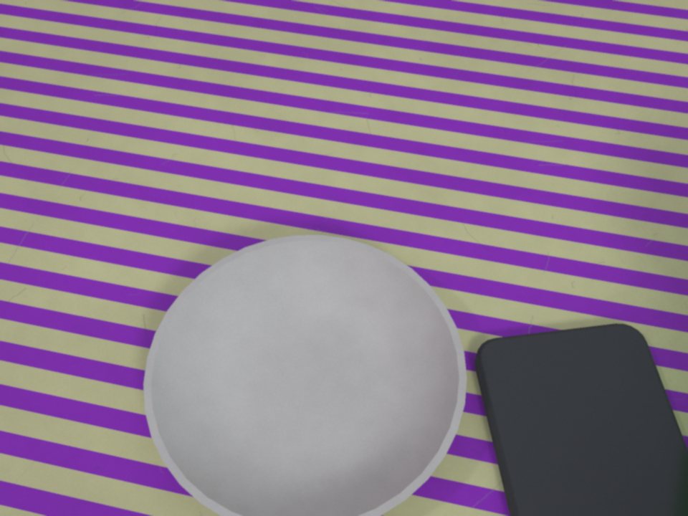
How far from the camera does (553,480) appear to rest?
0.29 meters

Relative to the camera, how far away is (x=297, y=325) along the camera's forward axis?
0.33 meters

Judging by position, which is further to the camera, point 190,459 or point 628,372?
point 628,372

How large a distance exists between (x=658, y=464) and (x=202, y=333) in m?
0.19

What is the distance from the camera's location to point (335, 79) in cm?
41.3

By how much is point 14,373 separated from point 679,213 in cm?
31.5

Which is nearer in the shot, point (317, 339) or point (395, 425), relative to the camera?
point (395, 425)

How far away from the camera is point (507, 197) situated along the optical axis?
1.208 feet

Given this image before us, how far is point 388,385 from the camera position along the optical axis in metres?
0.31

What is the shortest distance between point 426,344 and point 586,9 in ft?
0.82

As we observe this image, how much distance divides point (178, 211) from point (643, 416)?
229mm

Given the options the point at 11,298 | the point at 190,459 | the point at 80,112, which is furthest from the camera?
the point at 80,112

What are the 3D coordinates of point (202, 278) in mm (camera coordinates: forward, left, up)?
(317, 60, -9)

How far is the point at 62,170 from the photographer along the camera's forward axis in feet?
1.25

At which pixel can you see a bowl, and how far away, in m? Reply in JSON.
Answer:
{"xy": [304, 381], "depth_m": 0.313}

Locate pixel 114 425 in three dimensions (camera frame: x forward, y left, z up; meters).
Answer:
(0.309, 0.095, -0.069)

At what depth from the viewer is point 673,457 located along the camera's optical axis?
0.29 m

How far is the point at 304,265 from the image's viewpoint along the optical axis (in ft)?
1.08
